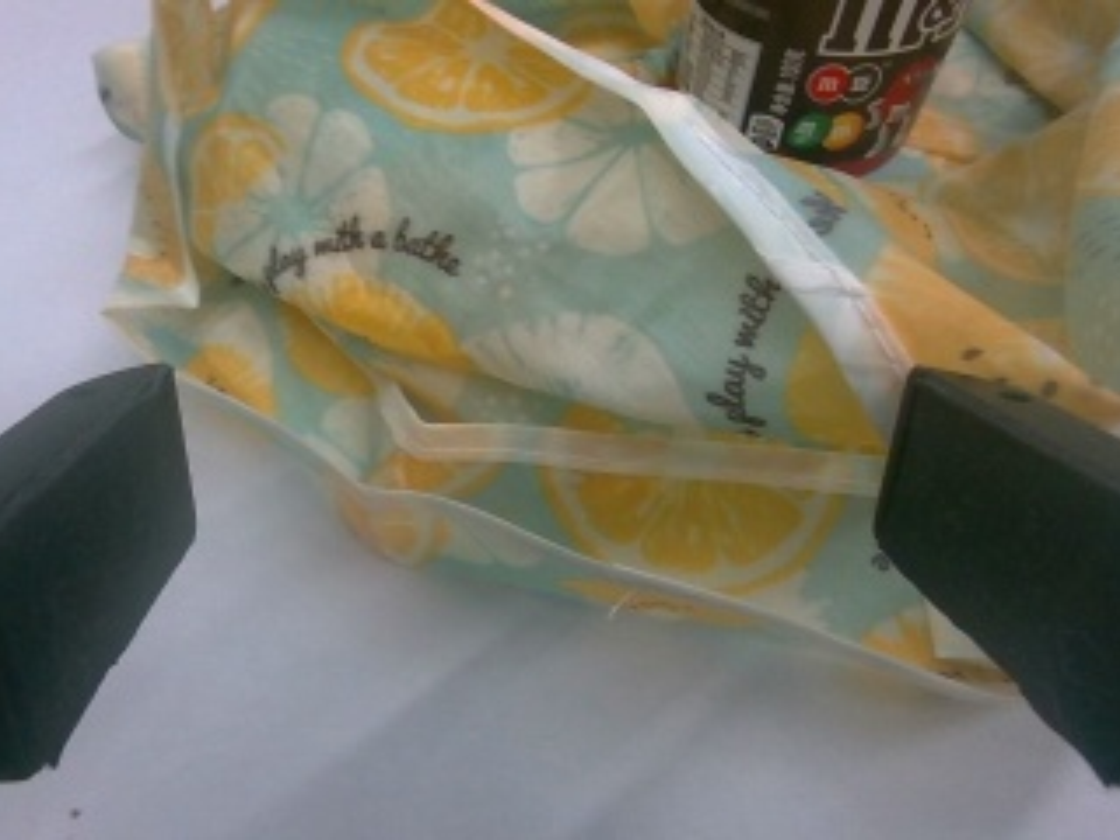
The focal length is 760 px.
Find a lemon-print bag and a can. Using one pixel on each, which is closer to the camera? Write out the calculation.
Lemon-print bag: pixel (572, 320), depth ≈ 11.8 cm
Can: pixel (810, 68), depth ≈ 17.8 cm
Comparison: 11.8 < 17.8
Answer: lemon-print bag
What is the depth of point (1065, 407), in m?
0.08
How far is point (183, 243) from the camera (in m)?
0.17
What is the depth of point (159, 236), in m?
0.17
